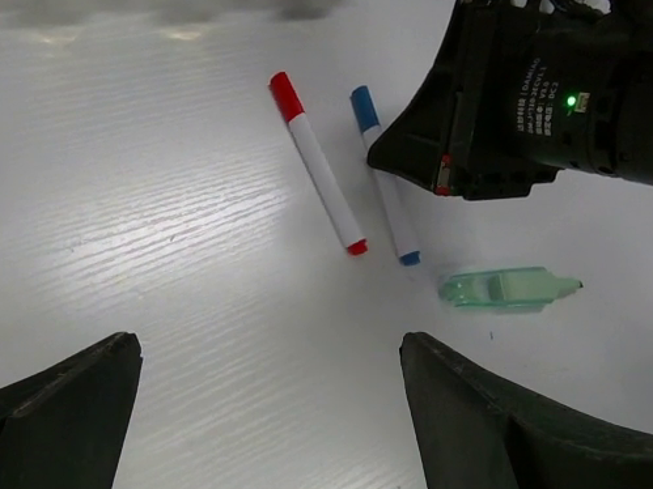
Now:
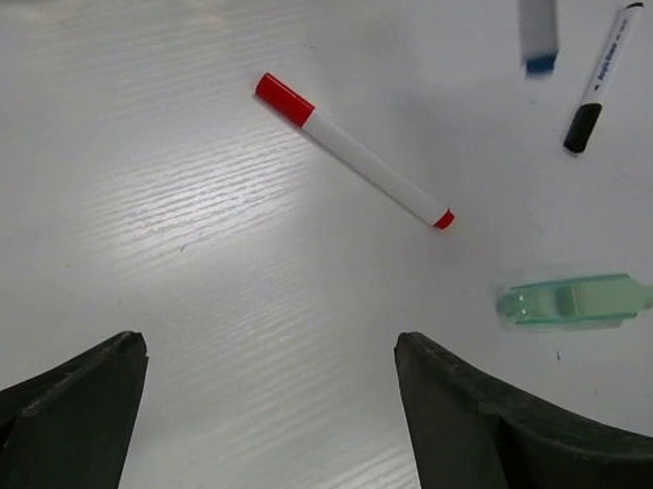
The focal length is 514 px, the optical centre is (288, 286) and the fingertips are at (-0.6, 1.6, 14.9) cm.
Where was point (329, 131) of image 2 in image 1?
[307, 136]
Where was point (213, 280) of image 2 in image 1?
[198, 267]
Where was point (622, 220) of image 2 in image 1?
[538, 223]
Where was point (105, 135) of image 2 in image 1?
[103, 140]
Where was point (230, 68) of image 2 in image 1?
[211, 89]
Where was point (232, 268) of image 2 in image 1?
[214, 257]
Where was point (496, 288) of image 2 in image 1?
[438, 277]
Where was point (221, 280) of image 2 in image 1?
[205, 267]
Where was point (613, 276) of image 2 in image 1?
[533, 269]
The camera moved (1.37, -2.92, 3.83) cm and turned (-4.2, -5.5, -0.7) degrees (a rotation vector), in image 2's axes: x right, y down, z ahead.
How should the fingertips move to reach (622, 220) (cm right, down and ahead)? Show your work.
In image 1: (538, 223)
Lens distortion: small
Corrected for the turn = (538, 223) rotated by (4.2, 5.5, 0.7) degrees = (607, 183)
Shift in y = 183 - 220 = -37 px
Pixels from centre = 183 - 286 = -103 px
Depth = (focal length * move down - pixels from centre * move ahead) / shift = (514 * (-2.92) - (-103) * 3.83) / (-37) = (-1500.88 - (-394.49)) / (-37) = -1106.39 / (-37) = 29.9 cm
Right of the camera ~ 19.6 cm
Down from the camera ~ -3.9 cm
Offset = (right, down, depth) - fingertips = (19.6, -3.9, 29.9) - (-0.6, 1.6, 14.9) = (20.2, -5.5, 15.0) cm
Between the fingers? no
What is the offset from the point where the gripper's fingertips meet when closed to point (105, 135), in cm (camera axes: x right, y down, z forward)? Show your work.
In image 1: (103, 140)
Lens distortion: small
Corrected for the turn = (103, 140) rotated by (4.2, 5.5, 0.7) degrees = (155, 101)
Shift in x = 155 - 105 = 50 px
Pixels from centre = 155 - 288 = -133 px
Depth = (focal length * move right - pixels from centre * move ahead) / shift = (514 * 1.37 - (-133) * 3.83) / 50 = (704.18 - (-509.39)) / 50 = 1213.57 / 50 = 24.3 cm
Right of the camera = (x - centre x) * depth / focal length = (105 - 288) * 24.3 / 514 = -8.7 cm
Down from the camera = (y - centre y) * depth / focal length = (135 - 286) * 24.3 / 514 = -7.1 cm
Offset = (right, down, depth) - fingertips = (-8.7, -7.1, 24.3) - (-0.6, 1.6, 14.9) = (-8.1, -8.7, 9.4) cm
Between the fingers? no
